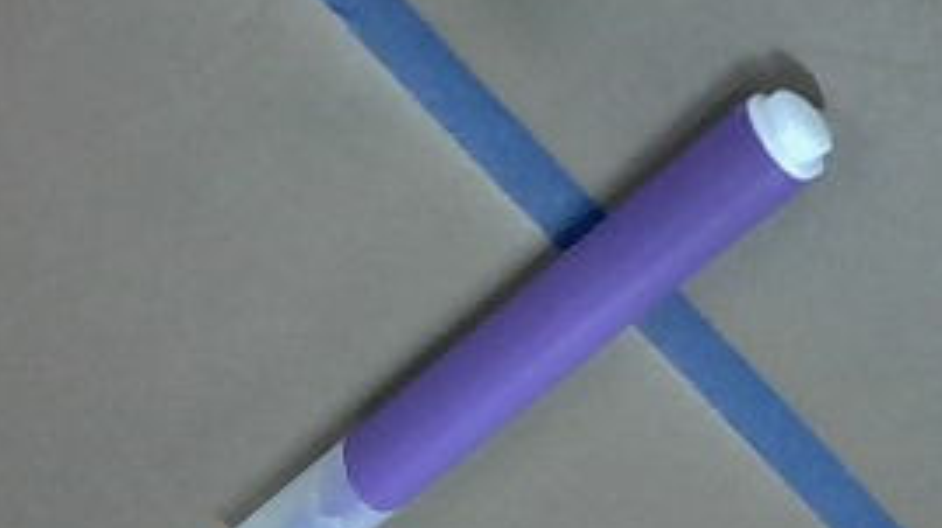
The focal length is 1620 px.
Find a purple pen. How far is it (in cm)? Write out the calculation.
Pixel: (765, 152)
Endpoints: (488, 318), (549, 391)
Apparent size = sqrt((549 - 488)^2 + (391 - 318)^2) = 95 px
Physical size ≈ 1.4 cm
Distance from the camera = focal length * physical size / apparent size = 1620 * 1.4 / 95 = 23.9 cm
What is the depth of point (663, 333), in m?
0.252
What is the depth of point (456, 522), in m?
0.273
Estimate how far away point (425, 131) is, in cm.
23.7
